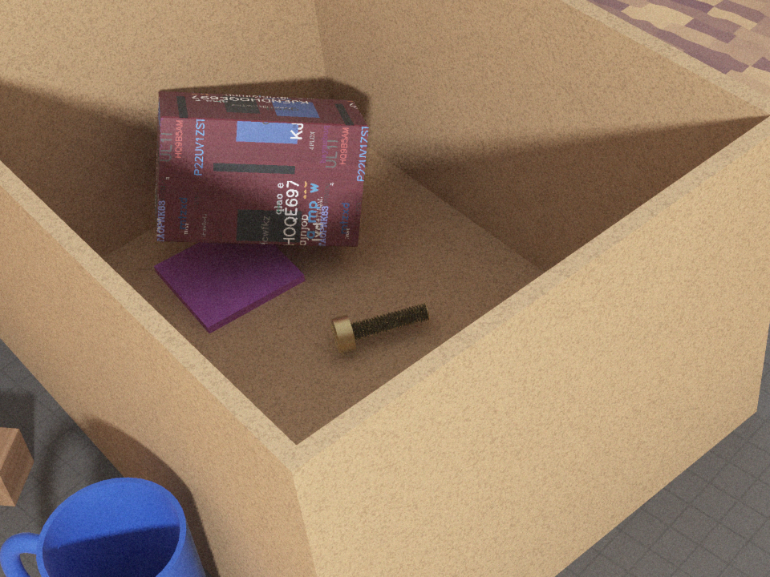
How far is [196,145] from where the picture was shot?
2.794ft

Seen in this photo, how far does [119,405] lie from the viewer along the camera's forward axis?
2.354 ft

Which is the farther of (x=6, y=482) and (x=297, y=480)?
(x=6, y=482)

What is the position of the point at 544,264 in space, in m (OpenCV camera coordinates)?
(0.103, -0.015, 0.890)

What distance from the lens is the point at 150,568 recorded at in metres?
0.733

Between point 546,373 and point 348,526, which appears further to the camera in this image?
point 546,373

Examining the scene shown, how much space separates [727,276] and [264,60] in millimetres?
395

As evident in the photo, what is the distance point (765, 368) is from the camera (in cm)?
82.5

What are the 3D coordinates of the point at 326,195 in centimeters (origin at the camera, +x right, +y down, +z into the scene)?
(-3.7, -5.9, 87.9)

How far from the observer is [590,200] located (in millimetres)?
808

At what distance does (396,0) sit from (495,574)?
0.370m

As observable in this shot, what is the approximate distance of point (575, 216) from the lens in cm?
83.0

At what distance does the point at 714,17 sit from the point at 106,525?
1687mm

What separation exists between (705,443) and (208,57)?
0.407m

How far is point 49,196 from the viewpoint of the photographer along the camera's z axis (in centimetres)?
88.9

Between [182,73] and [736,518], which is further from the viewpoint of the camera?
[182,73]

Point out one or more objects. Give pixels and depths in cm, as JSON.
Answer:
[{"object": "tile", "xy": [227, 279], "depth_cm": 91.1}]

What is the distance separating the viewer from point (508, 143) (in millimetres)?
846
